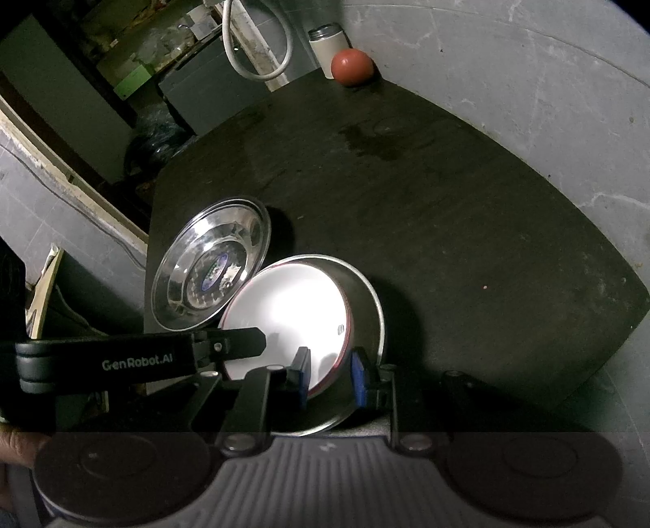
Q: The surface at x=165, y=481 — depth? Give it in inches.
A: The camera is 1.5 inches from the surface at x=165, y=481.
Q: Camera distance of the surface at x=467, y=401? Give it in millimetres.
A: Looks like 69 millimetres.
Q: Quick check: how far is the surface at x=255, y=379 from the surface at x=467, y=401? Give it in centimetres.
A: approx 6.2 centimetres
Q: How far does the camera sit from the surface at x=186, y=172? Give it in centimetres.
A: The depth is 52.3 centimetres.
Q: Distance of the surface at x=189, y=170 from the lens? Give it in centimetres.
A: It's roughly 52.0 centimetres from the lens.
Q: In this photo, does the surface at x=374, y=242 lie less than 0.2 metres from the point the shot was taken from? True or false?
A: false
